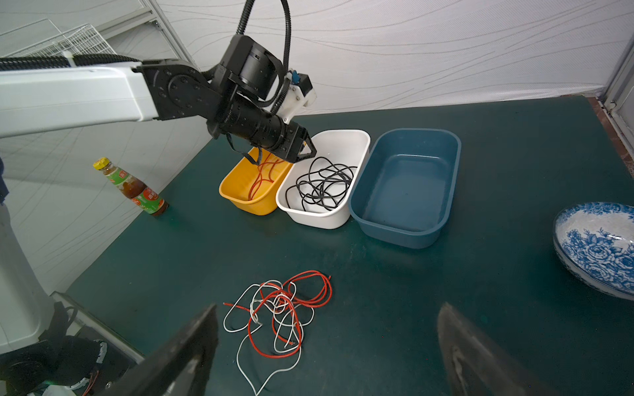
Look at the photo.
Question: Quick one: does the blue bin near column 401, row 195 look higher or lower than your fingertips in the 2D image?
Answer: The blue bin near column 401, row 195 is higher in the 2D image.

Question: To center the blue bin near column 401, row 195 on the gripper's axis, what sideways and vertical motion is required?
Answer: It's 15.3 centimetres right and 12.5 centimetres down.

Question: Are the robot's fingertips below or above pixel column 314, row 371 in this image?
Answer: The robot's fingertips appear above pixel column 314, row 371 in the image.

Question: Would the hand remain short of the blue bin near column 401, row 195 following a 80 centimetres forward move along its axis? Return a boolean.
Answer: False

